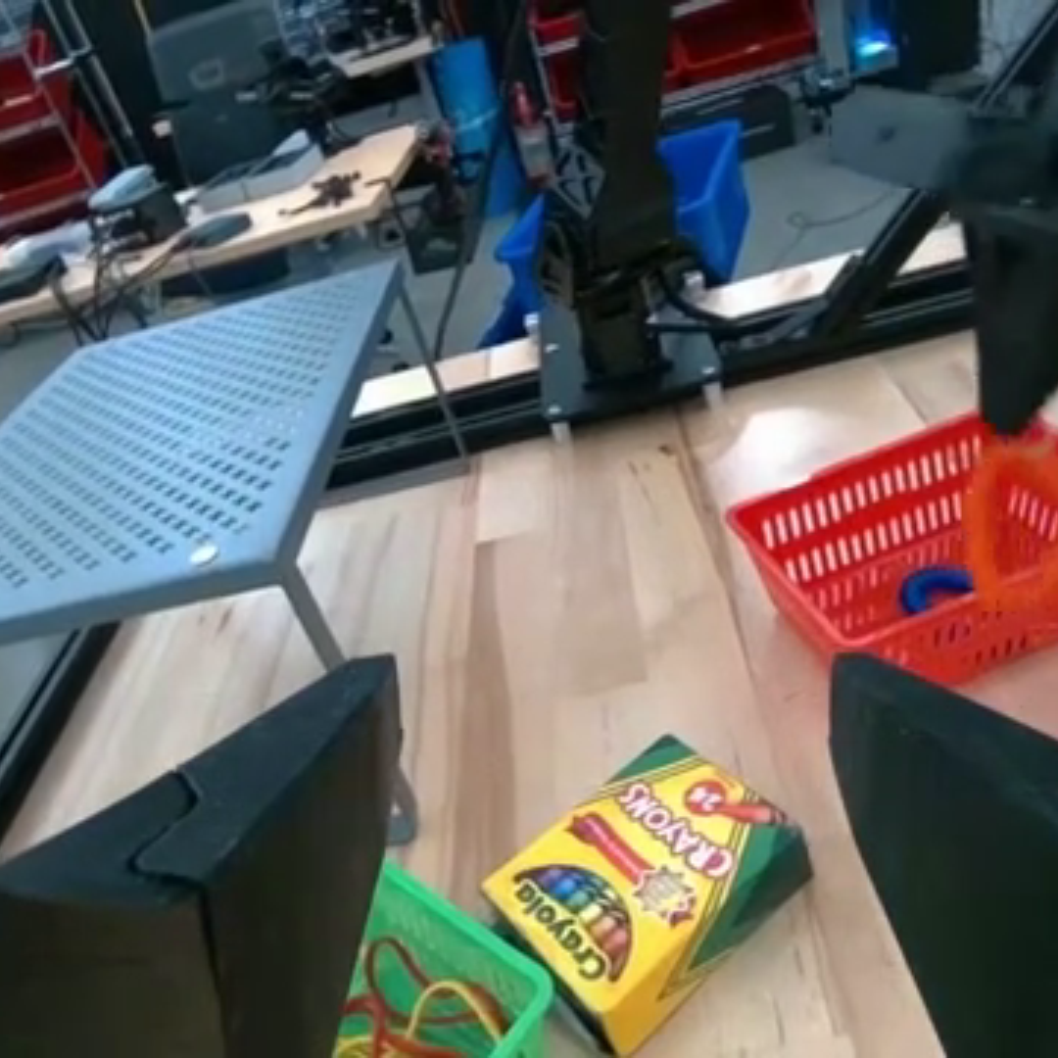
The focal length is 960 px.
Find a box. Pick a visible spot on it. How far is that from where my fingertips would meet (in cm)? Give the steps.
Where the fingertips would meet: pixel (622, 704), depth ≈ 11.0 cm
Box: pixel (665, 865), depth ≈ 33.6 cm
Ahead = object depth - fingertip depth = 33.6 - 11.0 = 22.6 cm
Right of the fingertips ≈ 3.6 cm
Down from the fingertips ≈ 9.7 cm
Straight-line distance = √(ahead² + right² + down²) = √(22.6² + 3.6² + 9.7²) = 24.9 cm
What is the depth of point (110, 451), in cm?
45.9
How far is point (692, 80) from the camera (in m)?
3.981
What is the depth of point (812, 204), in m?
3.236
